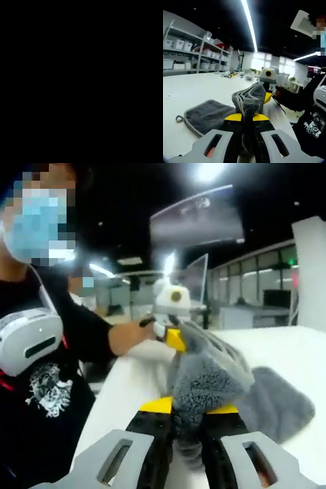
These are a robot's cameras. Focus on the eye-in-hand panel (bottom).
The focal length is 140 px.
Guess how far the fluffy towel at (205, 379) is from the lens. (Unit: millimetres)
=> About 89 millimetres.
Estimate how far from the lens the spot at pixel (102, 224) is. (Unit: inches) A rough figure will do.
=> About 89 inches.
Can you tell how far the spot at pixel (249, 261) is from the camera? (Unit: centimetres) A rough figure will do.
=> About 390 centimetres.
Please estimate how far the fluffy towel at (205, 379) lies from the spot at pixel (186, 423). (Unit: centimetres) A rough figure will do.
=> About 4 centimetres.
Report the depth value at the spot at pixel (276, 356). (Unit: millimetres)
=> About 350 millimetres.
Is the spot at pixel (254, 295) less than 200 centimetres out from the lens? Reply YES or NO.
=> NO.
